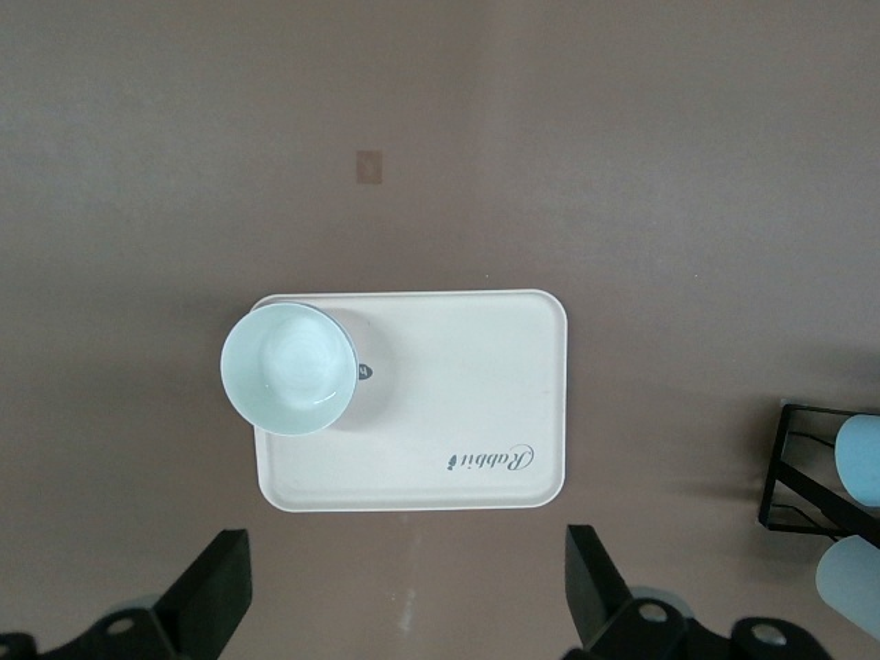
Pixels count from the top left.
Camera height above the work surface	51.0 cm
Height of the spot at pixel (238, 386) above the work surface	5.3 cm
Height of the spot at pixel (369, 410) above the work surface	0.0 cm
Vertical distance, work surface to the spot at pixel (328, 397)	2.1 cm
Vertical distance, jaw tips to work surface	35.8 cm
